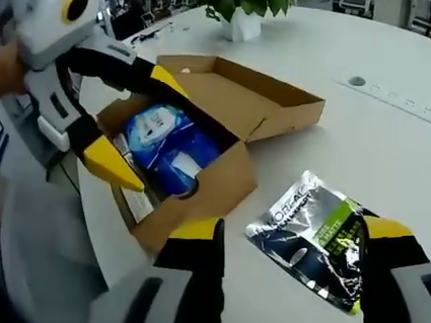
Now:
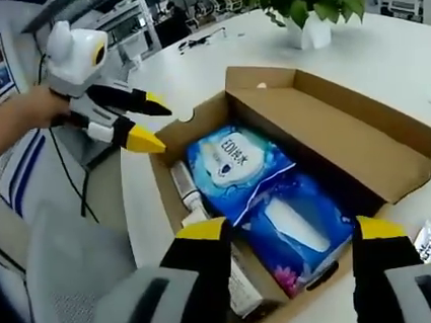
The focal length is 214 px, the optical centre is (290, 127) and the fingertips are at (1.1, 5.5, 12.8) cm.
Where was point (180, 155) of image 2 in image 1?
[120, 128]
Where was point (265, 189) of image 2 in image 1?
[171, 141]
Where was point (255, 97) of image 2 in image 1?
[177, 79]
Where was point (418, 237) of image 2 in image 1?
[293, 185]
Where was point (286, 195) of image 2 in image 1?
[185, 145]
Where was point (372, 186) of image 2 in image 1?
[234, 131]
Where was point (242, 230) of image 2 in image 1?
[154, 172]
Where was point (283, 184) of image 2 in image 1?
[184, 138]
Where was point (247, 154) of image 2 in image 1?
[165, 120]
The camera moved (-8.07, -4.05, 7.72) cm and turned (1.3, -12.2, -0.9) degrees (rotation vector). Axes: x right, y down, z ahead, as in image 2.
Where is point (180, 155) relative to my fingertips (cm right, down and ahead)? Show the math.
In image 1: (120, 128)
Lens distortion: too large to triangulate
Depth by eye ≈ 31.4 cm
Right of the camera ≈ -18.0 cm
Down from the camera ≈ 4.7 cm
Offset = (right, down, depth) − fingertips = (-18.0, 4.7, 31.4) − (1.1, 5.5, 12.8) = (-19.1, -0.8, 18.6) cm
Would closing now pinch that exact spot? no
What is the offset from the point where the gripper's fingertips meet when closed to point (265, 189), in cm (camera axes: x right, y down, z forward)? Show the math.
In image 1: (171, 141)
Lens distortion: large, but it mostly cancels out here
Without the rotation = (171, 141) rotated by (-1.3, 12.2, 0.9) degrees = (225, 143)
Shift in y = 143 − 189 = -46 px
Pixels from centre = 143 − 127 = 16 px
Depth = (focal length × move down − pixels from centre × move ahead) ÷ shift = (214 × (-4.05) − 16 × 7.72) ÷ (-46) = (-866.7 − 123.52) ÷ (-46) = -990.22 ÷ (-46) = 21.5 cm
Right of the camera ≈ -2.6 cm
Down from the camera ≈ 6.5 cm
Offset = (right, down, depth) − fingertips = (-2.6, 6.5, 21.5) − (1.1, 5.5, 12.8) = (-3.7, 1.0, 8.7) cm
Would closing now pinch that exact spot? no
